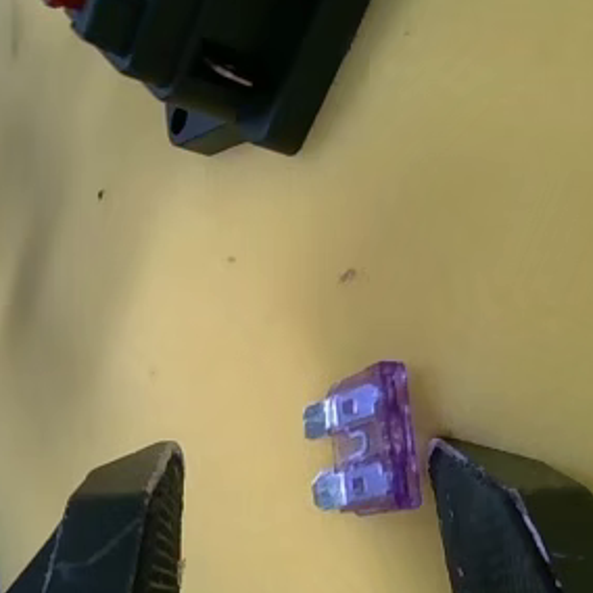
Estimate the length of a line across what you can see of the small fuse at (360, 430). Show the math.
Physical size ≈ 1.8 cm
Opposite edges: (353, 374), (371, 512)
Size in the image = √((371 - 353)² + (512 - 374)²) = 139 px
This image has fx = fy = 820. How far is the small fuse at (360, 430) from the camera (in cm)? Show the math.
Depth = focal length × physical size / size in the image = 820 × 1.8 / 139 = 10.6 cm
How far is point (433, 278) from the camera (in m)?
0.11
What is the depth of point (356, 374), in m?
0.11
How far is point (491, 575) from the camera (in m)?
0.08
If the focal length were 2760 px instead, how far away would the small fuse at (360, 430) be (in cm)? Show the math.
Depth = focal length × physical size / size in the image = 2760 × 1.8 / 139 = 35.7 cm
